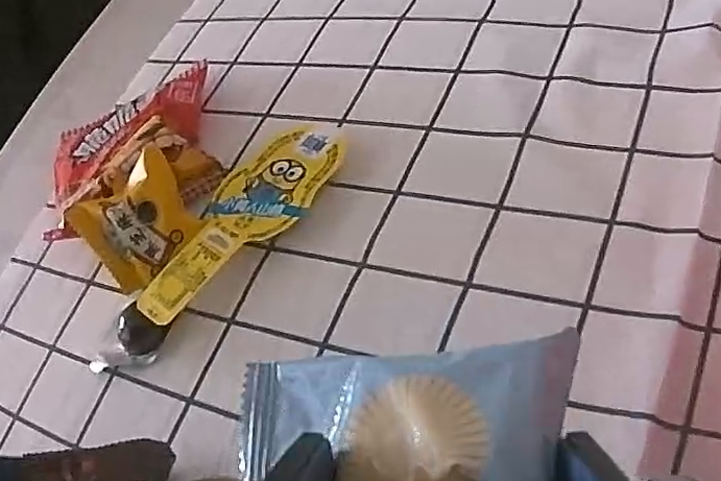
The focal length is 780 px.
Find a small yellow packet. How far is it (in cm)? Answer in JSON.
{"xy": [263, 196], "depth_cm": 33.7}
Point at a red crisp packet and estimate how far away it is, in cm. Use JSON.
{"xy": [164, 116], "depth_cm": 36.3}
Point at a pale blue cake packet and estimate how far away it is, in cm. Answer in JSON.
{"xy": [442, 446], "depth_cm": 13.3}
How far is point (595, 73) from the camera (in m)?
0.344
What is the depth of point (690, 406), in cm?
24.6
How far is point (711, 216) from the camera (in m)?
0.285
